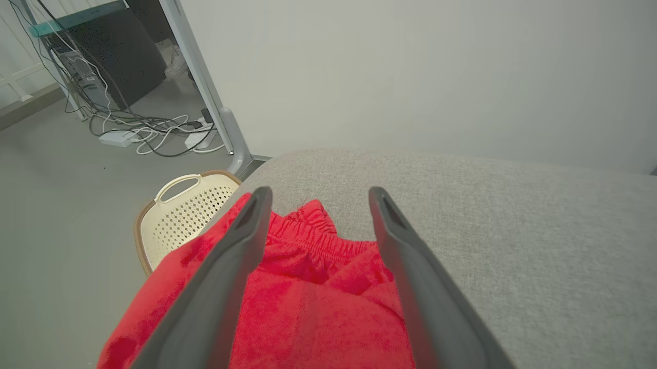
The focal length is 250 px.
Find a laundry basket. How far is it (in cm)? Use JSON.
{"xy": [172, 219], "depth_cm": 62.3}
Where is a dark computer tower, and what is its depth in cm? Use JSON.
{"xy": [113, 36], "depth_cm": 126.4}
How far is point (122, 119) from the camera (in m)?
1.297
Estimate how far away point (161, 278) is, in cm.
14.5
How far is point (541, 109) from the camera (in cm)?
42.9
